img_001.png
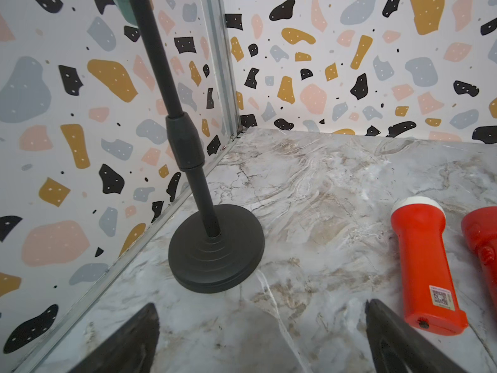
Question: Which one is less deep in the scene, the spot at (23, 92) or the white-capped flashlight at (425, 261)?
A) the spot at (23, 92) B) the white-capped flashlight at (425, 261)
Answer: B

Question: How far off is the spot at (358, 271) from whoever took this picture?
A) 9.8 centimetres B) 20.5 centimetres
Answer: B

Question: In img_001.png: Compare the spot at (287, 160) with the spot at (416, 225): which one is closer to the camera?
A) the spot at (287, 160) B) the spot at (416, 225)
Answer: B

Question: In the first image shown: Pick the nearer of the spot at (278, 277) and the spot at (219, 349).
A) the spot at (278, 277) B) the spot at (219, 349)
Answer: B

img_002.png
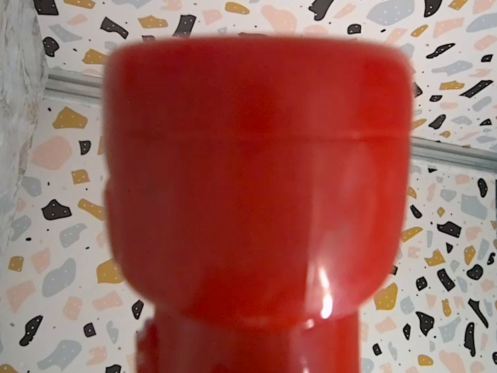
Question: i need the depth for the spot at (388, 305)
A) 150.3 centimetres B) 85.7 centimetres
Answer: B

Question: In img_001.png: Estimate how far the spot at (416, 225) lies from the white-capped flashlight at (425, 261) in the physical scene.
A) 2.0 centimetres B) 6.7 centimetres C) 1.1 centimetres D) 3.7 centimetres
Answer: D

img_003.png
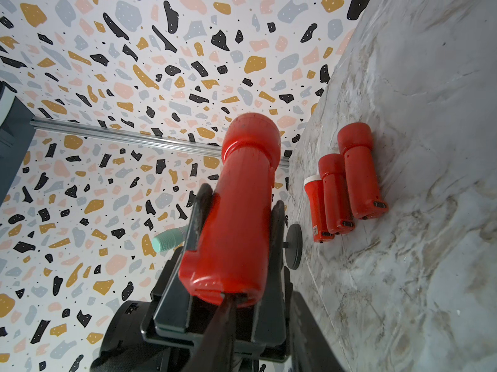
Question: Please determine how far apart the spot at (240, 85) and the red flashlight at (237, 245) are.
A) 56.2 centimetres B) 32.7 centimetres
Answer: A

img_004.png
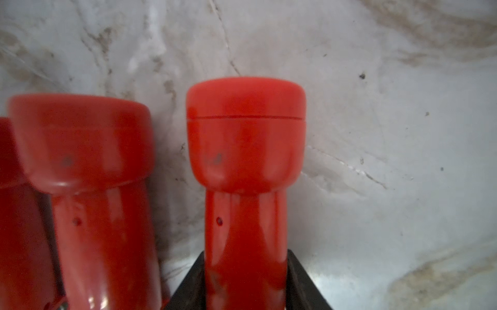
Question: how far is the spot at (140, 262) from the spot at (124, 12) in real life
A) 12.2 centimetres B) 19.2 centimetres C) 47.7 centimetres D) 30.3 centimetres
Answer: A

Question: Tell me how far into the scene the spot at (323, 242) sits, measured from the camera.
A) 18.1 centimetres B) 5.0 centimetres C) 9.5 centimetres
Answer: C

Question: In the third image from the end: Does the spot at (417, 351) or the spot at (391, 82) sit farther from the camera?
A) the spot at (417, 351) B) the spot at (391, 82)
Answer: A

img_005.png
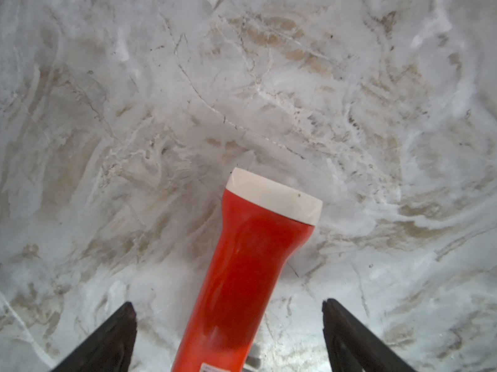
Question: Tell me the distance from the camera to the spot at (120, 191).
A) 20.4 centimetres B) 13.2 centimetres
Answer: B

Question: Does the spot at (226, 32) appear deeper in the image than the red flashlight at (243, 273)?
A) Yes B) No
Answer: A

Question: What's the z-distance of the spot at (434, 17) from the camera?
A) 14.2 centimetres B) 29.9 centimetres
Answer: A

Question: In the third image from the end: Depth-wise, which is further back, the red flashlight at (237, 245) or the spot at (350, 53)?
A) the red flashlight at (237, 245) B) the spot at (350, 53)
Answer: B

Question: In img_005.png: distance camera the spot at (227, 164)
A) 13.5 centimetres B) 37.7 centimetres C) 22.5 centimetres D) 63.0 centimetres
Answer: A

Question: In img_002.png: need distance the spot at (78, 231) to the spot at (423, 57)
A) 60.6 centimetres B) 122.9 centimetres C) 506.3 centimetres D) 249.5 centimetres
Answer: A

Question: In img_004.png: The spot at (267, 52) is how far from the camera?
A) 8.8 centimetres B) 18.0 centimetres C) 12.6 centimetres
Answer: A

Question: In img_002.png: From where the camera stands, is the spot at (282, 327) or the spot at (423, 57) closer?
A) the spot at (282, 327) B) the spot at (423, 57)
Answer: A

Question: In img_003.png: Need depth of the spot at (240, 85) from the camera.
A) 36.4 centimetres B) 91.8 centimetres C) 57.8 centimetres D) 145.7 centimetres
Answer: C

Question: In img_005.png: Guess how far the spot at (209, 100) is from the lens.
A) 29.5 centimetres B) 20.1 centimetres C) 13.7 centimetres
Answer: C

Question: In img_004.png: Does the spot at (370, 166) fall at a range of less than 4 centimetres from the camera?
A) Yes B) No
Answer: B

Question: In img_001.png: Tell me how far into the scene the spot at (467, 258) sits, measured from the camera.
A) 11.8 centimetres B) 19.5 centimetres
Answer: B

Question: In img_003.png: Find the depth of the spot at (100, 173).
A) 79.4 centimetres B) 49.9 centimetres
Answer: A

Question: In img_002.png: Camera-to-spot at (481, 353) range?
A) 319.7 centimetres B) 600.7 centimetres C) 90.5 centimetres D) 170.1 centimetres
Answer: C

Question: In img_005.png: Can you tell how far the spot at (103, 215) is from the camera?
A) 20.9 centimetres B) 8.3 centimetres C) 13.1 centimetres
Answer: C

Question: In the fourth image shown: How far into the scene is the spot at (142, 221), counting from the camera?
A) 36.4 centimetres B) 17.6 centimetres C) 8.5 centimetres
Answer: C

